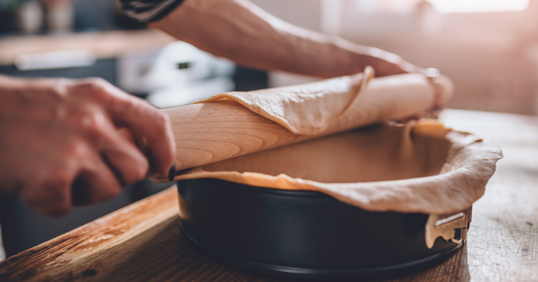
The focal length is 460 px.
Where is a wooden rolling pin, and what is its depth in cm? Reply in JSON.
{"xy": [264, 134], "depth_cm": 42.0}
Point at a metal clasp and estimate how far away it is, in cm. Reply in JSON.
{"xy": [448, 227], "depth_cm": 36.0}
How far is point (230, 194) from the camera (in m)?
0.358
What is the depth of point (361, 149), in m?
0.543
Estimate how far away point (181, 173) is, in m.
0.375
